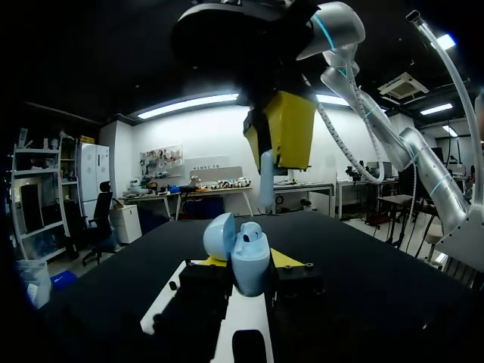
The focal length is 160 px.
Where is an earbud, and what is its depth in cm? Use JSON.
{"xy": [266, 181], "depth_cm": 9.0}
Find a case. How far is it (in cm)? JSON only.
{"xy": [249, 261], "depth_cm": 7.7}
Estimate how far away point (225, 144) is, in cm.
303.5
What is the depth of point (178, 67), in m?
2.171
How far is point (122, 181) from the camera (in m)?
2.650
